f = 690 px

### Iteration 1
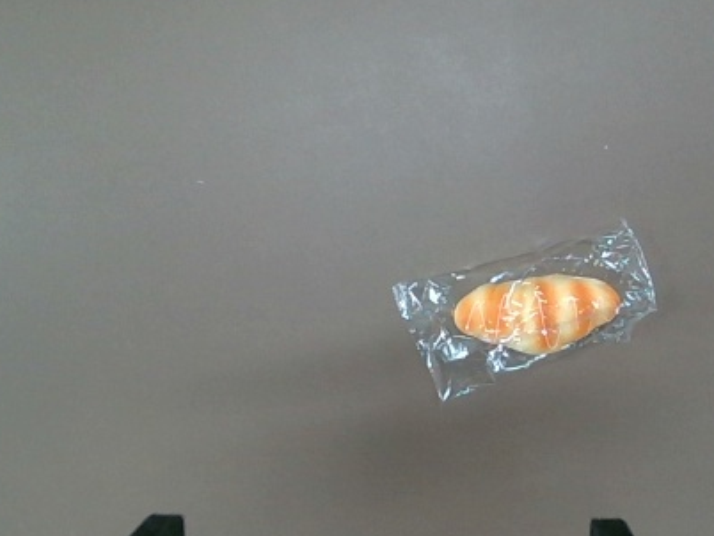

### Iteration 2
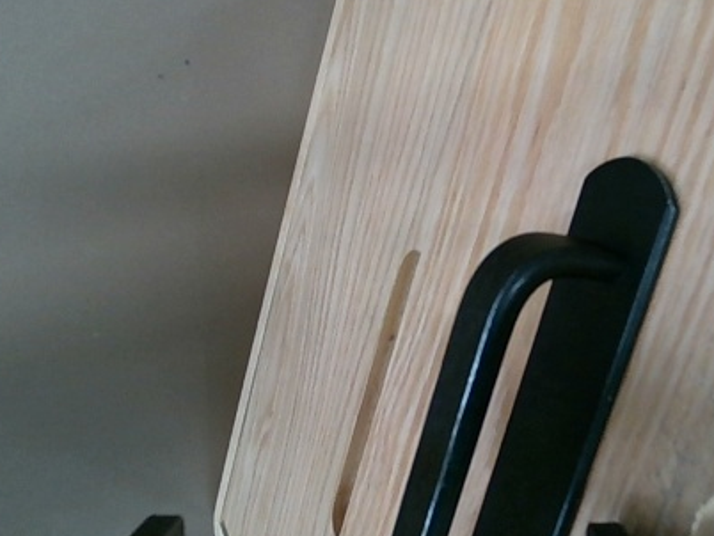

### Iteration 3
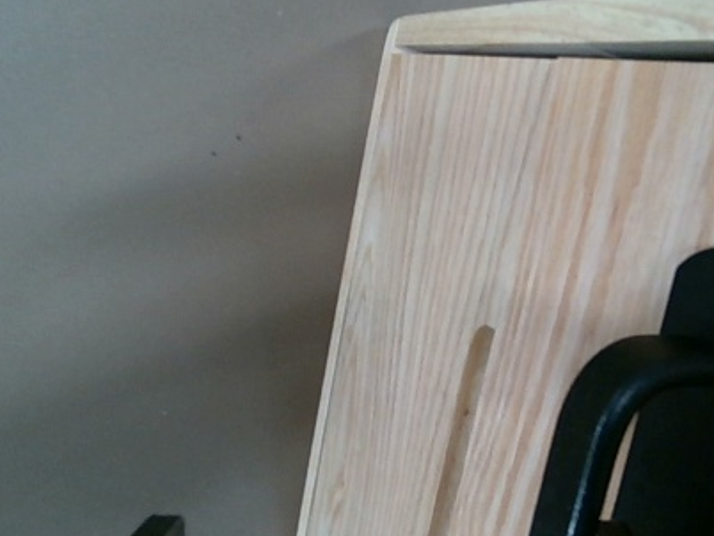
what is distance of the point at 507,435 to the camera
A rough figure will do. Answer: 211 millimeters
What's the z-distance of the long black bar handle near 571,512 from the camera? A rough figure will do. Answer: 134 millimeters
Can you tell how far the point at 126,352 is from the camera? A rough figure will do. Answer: 353 millimeters
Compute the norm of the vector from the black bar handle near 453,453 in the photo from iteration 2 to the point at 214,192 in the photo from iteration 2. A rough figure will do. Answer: 260 millimeters
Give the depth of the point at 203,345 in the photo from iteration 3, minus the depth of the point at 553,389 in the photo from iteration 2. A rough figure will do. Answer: 208 millimeters
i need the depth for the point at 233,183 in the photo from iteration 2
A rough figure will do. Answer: 372 millimeters
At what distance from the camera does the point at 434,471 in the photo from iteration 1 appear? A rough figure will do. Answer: 587 millimeters
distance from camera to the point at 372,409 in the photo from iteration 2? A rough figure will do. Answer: 263 millimeters
